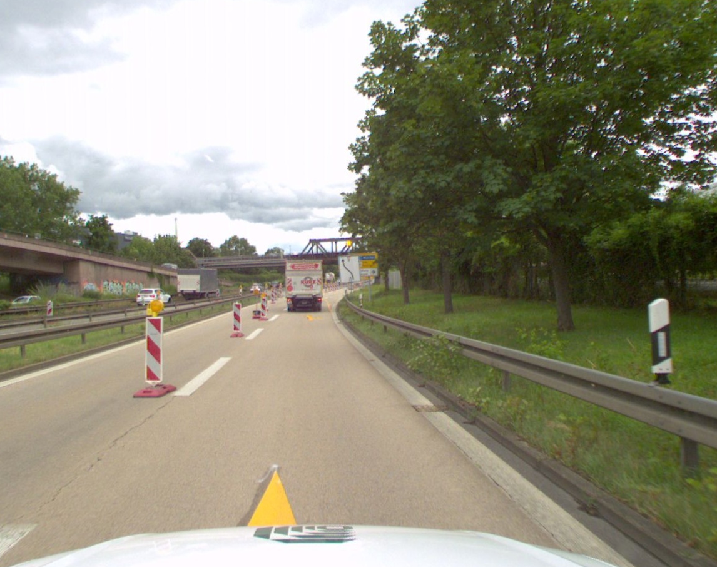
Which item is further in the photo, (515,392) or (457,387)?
(457,387)

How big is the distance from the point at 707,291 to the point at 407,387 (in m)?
11.3

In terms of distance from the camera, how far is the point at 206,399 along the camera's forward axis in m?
9.01

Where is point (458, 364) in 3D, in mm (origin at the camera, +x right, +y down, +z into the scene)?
(1649, 1392, 10696)

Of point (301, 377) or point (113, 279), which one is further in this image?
point (113, 279)

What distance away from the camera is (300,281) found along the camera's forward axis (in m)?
40.6

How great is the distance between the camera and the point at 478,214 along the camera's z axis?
1510 centimetres

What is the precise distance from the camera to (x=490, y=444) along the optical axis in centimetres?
637

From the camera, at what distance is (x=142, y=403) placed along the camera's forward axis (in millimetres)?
8695

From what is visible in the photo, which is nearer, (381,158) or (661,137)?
(661,137)

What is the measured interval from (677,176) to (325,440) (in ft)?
37.5

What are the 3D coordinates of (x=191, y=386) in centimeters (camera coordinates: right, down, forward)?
(-297, 179, 1035)

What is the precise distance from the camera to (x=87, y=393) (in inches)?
378

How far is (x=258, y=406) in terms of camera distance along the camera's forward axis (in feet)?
28.1

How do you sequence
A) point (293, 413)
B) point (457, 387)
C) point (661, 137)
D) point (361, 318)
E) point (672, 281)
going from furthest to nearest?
1. point (361, 318)
2. point (672, 281)
3. point (661, 137)
4. point (457, 387)
5. point (293, 413)

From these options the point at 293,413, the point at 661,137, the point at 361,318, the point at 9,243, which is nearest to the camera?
the point at 293,413

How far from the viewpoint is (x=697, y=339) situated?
473 inches

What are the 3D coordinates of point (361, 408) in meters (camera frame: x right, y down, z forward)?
(-0.01, 1.70, 8.36)

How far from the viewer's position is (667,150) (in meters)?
13.8

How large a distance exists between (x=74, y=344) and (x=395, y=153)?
10898mm

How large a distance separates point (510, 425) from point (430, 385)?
3.45m

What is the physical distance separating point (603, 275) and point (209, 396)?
57.7 ft

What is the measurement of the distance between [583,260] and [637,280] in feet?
10.4
